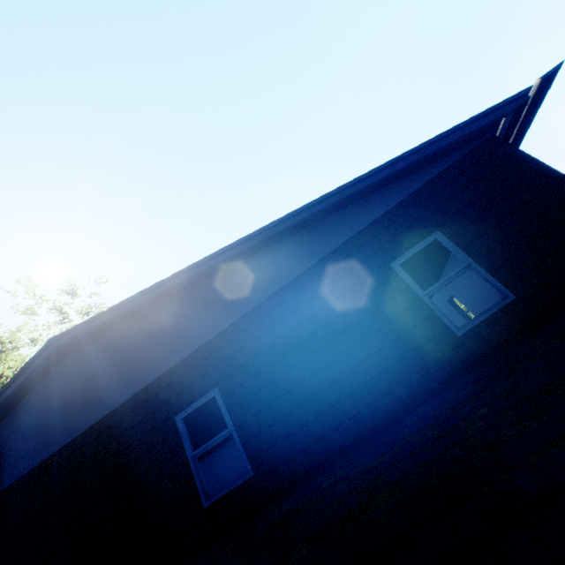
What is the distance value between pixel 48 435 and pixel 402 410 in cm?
756

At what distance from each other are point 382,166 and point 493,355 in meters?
3.62

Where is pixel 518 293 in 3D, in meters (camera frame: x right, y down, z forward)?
(3.62, 0.17, 4.33)

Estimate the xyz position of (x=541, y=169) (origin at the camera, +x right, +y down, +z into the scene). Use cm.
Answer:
(446, -195, 487)

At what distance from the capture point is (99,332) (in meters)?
6.91

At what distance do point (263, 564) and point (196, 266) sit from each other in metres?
4.71

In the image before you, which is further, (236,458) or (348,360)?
(236,458)

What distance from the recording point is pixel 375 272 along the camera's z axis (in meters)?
5.19

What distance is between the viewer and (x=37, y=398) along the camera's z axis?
6.88 meters

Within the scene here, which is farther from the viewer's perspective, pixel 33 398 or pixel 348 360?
pixel 33 398

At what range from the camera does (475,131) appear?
504 cm

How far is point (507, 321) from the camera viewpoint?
4250 millimetres

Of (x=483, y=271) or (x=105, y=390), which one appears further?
(x=105, y=390)

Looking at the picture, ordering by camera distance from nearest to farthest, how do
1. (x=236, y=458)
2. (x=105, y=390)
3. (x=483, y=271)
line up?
1. (x=483, y=271)
2. (x=105, y=390)
3. (x=236, y=458)

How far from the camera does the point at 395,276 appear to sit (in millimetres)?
5043

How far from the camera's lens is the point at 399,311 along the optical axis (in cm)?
482

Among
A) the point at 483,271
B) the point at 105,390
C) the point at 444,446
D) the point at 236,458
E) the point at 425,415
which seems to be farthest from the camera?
the point at 236,458

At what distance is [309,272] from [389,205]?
2.06 metres

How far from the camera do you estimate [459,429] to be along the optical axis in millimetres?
2900

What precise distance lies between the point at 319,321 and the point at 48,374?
6.96m

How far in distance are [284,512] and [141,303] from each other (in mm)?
4741

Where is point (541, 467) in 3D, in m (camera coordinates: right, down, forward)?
(1.68, 1.20, 1.83)

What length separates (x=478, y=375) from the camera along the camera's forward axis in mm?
3854
